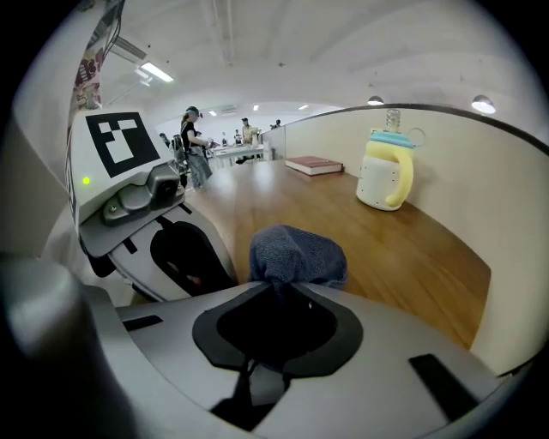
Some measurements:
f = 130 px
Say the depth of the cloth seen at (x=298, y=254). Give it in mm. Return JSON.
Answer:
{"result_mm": 110}
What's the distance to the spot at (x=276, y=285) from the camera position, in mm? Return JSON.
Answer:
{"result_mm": 96}
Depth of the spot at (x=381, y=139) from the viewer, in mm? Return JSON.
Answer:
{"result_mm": 192}
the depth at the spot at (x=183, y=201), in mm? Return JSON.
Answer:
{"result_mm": 117}
